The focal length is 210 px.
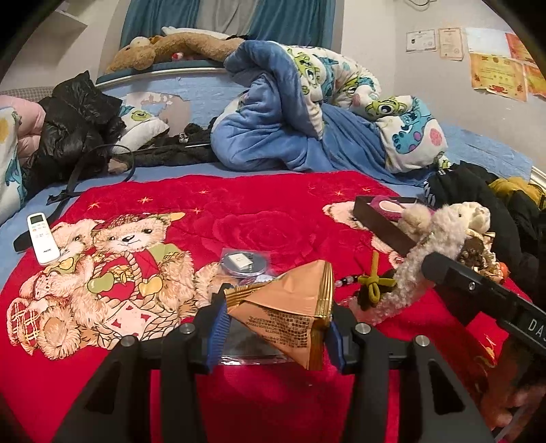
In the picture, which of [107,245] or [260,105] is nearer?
[107,245]

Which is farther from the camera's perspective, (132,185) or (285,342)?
(132,185)

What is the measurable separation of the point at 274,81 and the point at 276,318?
74.6 centimetres

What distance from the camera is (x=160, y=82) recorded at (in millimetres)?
775

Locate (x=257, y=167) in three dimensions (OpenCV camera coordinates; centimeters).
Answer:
(-5.6, -22.1, 66.9)

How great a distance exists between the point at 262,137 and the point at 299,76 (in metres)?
0.261

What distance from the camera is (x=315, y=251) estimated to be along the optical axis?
11.46 inches

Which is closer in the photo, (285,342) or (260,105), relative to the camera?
(285,342)

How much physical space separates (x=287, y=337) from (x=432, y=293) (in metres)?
0.239

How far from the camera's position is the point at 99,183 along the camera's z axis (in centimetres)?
48.1

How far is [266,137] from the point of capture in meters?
0.669

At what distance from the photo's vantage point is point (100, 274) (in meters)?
0.183

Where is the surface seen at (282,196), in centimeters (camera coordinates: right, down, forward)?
(1.9, -8.4, 46.1)

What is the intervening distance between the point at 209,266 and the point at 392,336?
0.693 feet

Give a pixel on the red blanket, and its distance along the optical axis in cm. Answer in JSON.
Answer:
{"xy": [273, 217], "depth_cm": 36.5}

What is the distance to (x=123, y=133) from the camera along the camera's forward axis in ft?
2.234

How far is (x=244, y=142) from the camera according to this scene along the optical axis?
64.1cm

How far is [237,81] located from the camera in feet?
2.254
